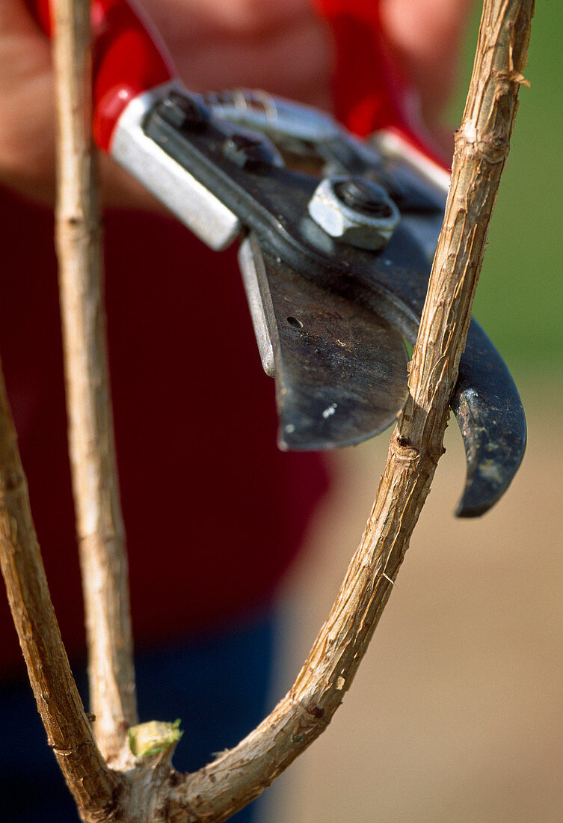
1. Please work out how wide the hex nut near (351, 218) is. Answer in a sentence.
My estimate is 1.5 cm.
2. Please estimate the real-world length of the secateur blade near (326, 265), taking its longest visible dimension. Tell me briefly.
Approximately 8.8 cm.
